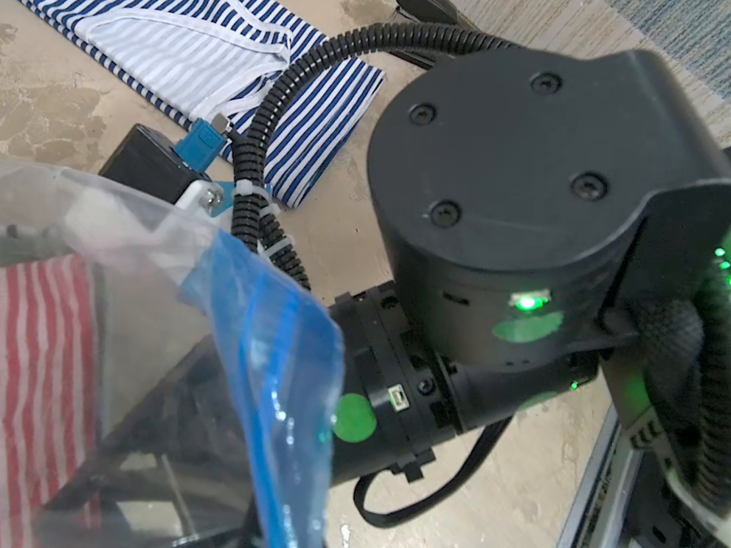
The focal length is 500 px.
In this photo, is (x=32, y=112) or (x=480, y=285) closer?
(x=480, y=285)

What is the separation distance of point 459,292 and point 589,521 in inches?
12.83

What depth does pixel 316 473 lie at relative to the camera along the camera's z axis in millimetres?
84

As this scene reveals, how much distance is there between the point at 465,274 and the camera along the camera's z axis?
0.11 m

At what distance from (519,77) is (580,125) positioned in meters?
0.02

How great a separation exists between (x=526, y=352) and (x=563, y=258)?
4.0cm

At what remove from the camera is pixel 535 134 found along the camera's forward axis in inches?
4.60

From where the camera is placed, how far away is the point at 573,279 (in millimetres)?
109

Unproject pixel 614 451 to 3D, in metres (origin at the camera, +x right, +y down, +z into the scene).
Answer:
(0.177, 0.119, 0.415)

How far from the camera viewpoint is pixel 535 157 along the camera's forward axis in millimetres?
114

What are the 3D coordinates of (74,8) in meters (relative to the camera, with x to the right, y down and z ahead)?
(-0.233, -0.200, 0.347)

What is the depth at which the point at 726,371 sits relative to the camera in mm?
137

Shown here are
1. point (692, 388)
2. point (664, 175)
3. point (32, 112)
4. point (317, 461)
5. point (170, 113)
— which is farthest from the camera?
point (170, 113)

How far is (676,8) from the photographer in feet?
1.77

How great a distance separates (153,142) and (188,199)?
0.072 feet

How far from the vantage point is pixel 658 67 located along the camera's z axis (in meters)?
0.12

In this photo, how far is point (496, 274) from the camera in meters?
0.11

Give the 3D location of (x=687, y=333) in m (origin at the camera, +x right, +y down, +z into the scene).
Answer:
(0.077, 0.013, 0.139)

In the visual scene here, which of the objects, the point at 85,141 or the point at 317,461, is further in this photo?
the point at 85,141

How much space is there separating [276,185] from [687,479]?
283 mm

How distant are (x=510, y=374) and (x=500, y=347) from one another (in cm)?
3.2

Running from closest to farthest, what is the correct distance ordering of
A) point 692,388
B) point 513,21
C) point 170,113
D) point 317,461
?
point 317,461
point 692,388
point 170,113
point 513,21

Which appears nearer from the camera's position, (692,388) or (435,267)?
(435,267)
